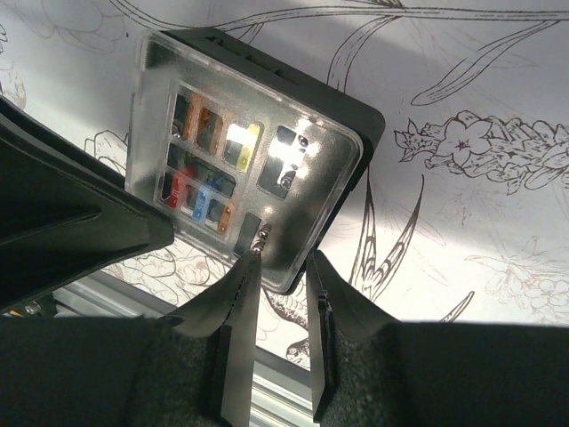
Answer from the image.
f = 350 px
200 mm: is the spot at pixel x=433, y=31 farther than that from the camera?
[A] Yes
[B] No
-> [B] No
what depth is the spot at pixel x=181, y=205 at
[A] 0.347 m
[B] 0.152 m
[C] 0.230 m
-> [B] 0.152 m
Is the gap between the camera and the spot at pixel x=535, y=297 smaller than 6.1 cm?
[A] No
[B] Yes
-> [A] No
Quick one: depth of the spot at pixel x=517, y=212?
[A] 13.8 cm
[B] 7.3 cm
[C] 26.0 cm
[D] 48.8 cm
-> [A] 13.8 cm
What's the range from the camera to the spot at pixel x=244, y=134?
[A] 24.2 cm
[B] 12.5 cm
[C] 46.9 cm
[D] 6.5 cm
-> [B] 12.5 cm
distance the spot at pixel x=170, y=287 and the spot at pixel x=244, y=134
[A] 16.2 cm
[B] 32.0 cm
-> [A] 16.2 cm
